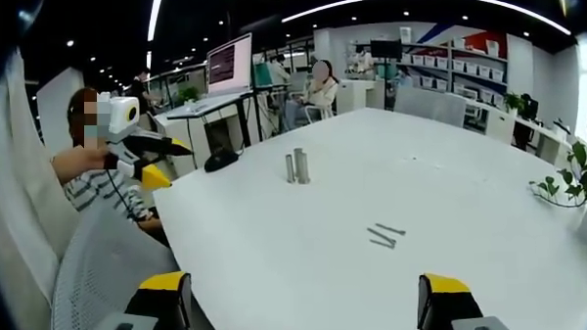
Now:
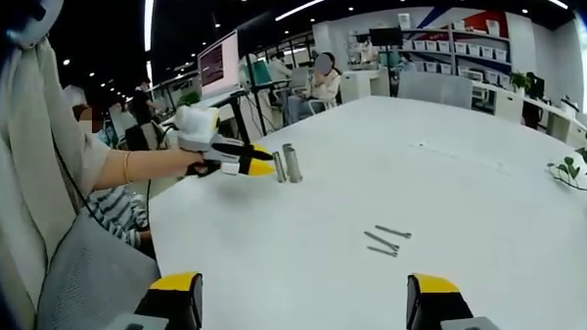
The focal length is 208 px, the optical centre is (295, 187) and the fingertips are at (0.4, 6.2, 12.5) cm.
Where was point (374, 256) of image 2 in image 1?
[375, 248]
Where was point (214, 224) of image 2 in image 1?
[228, 217]
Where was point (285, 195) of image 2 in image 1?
[294, 194]
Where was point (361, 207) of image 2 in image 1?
[362, 206]
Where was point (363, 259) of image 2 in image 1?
[365, 252]
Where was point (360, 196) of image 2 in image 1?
[362, 198]
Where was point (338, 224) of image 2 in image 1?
[343, 221]
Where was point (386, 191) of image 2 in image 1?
[384, 196]
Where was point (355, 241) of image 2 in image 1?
[358, 236]
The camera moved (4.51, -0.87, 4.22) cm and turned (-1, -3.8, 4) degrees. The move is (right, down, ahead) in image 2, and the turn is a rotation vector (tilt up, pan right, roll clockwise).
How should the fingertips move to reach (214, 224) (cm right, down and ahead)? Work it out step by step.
Match in image 1: (228, 217)
Lens distortion: too large to triangulate
Depth by eye ≈ 34.3 cm
Right of the camera ≈ -14.3 cm
Down from the camera ≈ 6.6 cm
From the fingertips = (right, down, depth) − fingertips = (-14.3, 6.6, 34.3) − (0.4, 6.2, 12.5) = (-14.7, 0.4, 21.8) cm
Between the fingers? no
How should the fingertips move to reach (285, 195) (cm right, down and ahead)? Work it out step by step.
Match in image 1: (294, 194)
Lens distortion: small
Without the rotation = (294, 194) rotated by (1, 3.8, -4) degrees = (308, 190)
Disparity in x = 308 − 285 = 23 px
Pixels from centre = 308 − 295 = 13 px
Depth = (focal length × move right − pixels from centre × move ahead) ÷ disparity = (208 × 4.51 − 13 × 4.22) ÷ 23 = (938.08 − 54.86) ÷ 23 = 883.22 ÷ 23 = 38.4 cm
Right of the camera ≈ -2.0 cm
Down from the camera ≈ 1.4 cm
From the fingertips = (right, down, depth) − fingertips = (-2.0, 1.4, 38.4) − (0.4, 6.2, 12.5) = (-2.4, -4.8, 25.9) cm
Between the fingers? no
